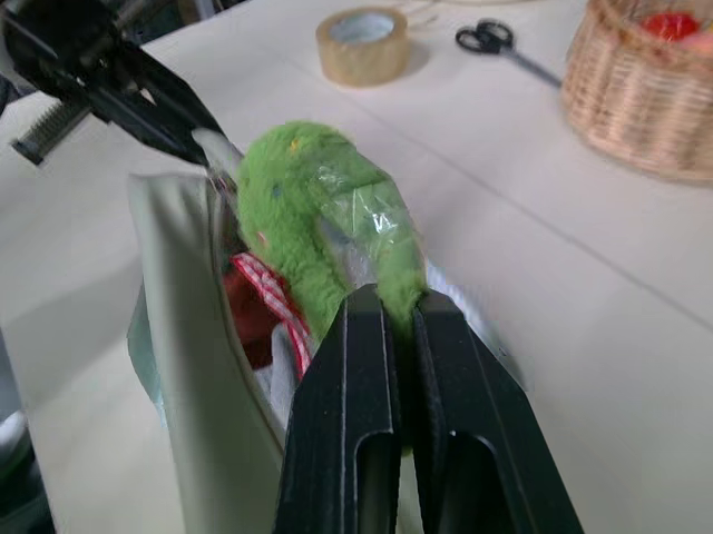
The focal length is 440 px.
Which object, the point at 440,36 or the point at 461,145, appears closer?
the point at 461,145

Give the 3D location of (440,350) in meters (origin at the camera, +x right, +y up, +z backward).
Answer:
(0.014, -0.013, -0.069)

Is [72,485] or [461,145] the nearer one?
[72,485]

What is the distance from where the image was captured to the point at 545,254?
32.1cm

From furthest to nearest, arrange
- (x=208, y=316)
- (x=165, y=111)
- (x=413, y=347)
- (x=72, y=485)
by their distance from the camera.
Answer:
(x=72, y=485) → (x=165, y=111) → (x=208, y=316) → (x=413, y=347)

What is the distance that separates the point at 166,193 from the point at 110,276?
235mm

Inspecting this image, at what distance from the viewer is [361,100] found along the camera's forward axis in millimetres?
465

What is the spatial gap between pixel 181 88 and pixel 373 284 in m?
0.151

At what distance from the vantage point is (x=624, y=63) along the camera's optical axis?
1.035ft

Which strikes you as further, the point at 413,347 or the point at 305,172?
the point at 305,172

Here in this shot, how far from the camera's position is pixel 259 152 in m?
0.109

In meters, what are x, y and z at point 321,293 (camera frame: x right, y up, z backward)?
(-0.007, -0.006, -0.110)

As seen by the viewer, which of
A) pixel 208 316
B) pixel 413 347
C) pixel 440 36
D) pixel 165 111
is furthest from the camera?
pixel 440 36

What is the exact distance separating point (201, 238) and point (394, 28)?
1.323 ft

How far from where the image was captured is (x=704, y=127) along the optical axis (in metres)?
0.304

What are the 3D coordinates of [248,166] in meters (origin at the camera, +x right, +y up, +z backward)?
(-0.025, 0.026, -0.111)

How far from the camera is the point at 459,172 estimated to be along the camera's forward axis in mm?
382

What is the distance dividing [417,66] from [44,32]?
0.397 m

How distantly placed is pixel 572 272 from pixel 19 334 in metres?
0.415

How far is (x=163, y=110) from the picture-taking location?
0.629 feet

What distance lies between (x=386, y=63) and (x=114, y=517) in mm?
453

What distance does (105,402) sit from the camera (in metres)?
0.294

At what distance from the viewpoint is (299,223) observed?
11.0 centimetres
